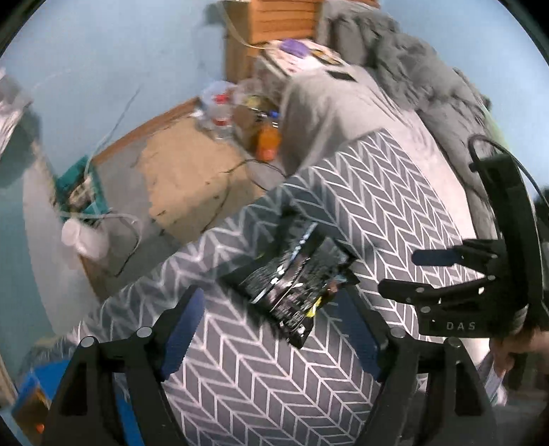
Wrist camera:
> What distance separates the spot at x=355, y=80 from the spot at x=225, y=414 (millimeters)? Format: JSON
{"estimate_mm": 1167}
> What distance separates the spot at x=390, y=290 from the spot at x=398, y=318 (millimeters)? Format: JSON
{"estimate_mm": 139}
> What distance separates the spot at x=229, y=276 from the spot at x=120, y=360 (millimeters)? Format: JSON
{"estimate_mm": 138}
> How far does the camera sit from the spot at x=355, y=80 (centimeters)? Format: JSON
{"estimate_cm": 79.7}
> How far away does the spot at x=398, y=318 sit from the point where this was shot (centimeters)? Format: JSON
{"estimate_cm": 24.2}
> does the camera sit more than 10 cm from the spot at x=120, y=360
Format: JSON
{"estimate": false}
